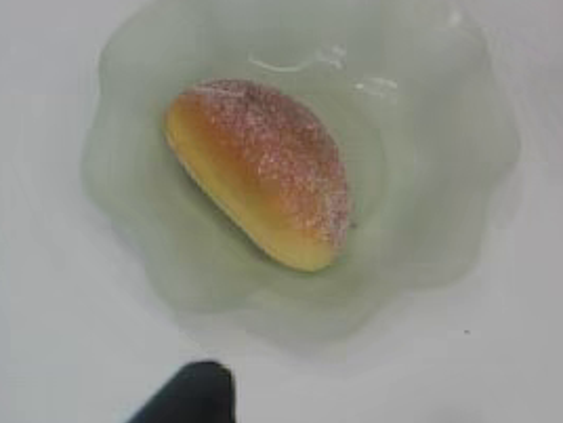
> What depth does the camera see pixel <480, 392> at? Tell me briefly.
Roughly 0.536 metres.
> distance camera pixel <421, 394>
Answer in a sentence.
That's 0.536 metres.
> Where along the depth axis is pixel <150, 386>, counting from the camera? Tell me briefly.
Estimated at 0.537 metres.
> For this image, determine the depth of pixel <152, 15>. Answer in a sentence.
The camera is 0.546 metres from pixel <152, 15>.
